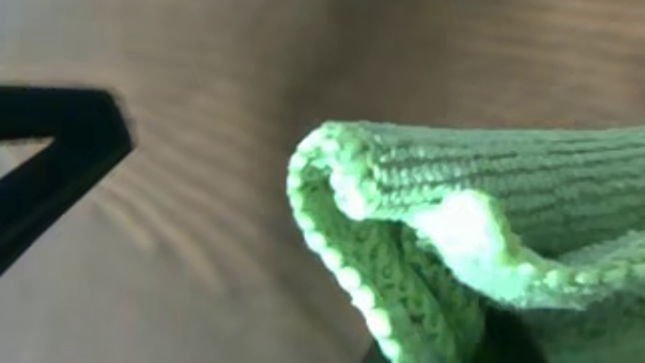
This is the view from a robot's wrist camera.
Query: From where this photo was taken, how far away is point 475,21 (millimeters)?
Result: Close to 208mm.
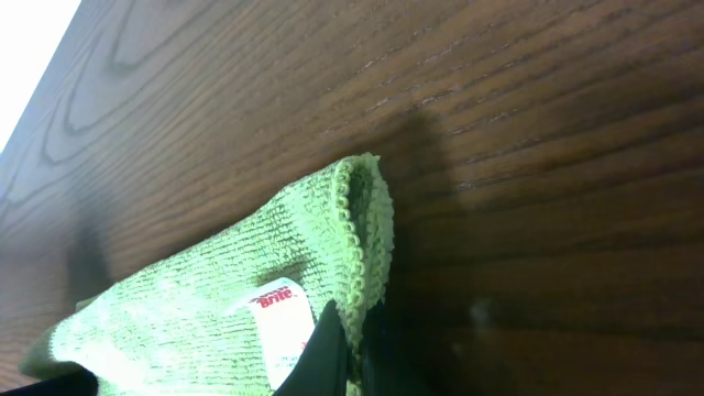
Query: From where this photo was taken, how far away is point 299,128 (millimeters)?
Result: Close to 126mm.
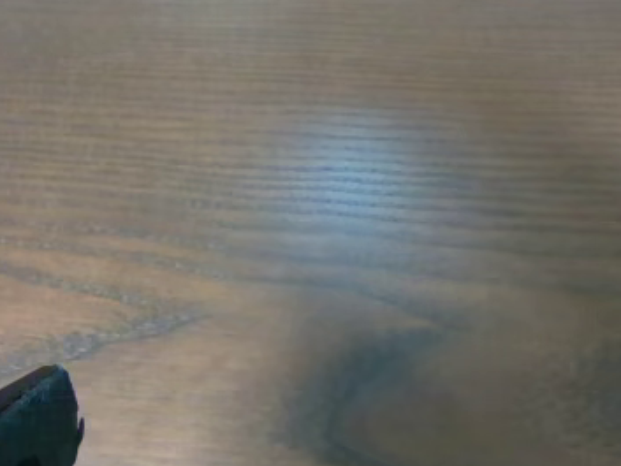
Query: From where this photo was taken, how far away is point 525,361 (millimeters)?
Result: Close to 186mm.
